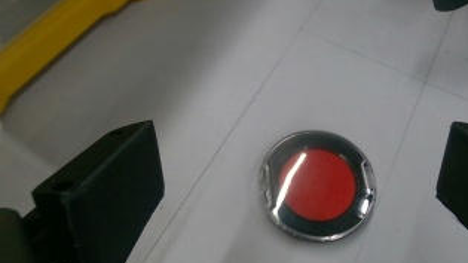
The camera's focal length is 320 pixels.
The width across the small round container near 317,183 works out to 2.4 inches.
